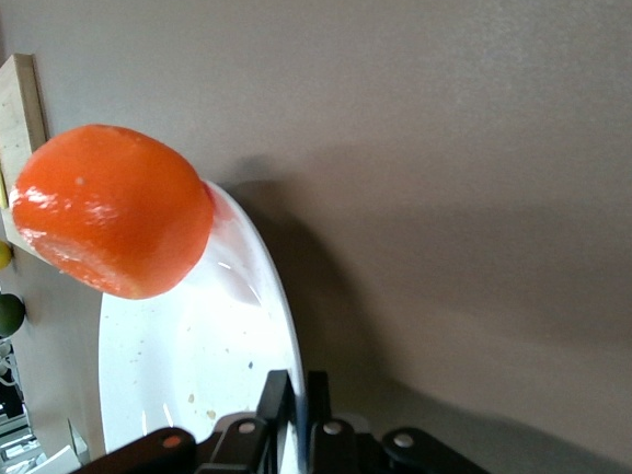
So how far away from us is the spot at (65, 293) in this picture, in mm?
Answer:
549
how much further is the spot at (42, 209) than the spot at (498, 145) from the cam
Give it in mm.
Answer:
27
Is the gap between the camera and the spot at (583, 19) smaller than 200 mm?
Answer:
Yep
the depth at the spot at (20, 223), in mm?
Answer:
152
